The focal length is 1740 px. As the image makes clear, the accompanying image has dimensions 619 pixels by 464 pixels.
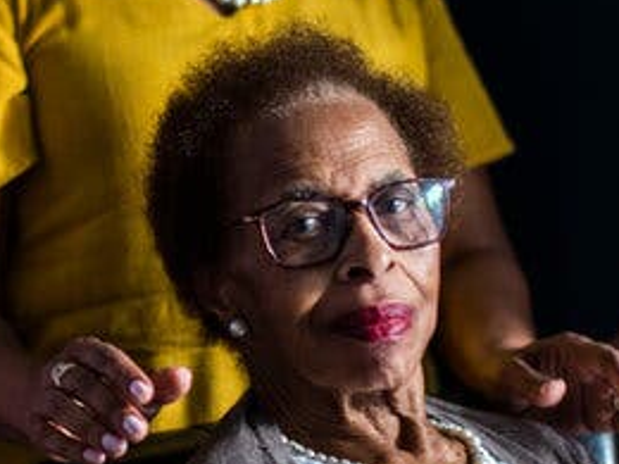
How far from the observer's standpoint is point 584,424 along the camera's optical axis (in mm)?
1599

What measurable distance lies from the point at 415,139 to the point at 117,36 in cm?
35

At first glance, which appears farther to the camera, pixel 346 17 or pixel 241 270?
pixel 346 17

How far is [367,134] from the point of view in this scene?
1.48 meters

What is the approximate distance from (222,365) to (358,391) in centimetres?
33

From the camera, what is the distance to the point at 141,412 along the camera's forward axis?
1352 mm

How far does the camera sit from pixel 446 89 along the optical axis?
1.94 m

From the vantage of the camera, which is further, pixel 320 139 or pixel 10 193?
pixel 10 193

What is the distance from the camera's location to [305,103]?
148 centimetres

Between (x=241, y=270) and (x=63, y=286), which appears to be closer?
(x=241, y=270)

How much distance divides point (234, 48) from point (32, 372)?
0.36 metres

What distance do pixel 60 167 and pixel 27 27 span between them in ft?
0.47

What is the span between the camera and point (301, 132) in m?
1.46

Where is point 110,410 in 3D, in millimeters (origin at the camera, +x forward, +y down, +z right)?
(1366, 140, -156)

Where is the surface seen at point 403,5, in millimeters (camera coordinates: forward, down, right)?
(1912, -248, 103)

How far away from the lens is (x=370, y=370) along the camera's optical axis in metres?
1.42

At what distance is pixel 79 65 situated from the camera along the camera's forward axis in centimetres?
170

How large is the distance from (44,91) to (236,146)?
0.32 m

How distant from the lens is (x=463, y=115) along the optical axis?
1929mm

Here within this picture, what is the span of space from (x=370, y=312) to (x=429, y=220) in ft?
0.36

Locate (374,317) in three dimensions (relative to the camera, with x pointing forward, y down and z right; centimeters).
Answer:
(142, 7, 5)
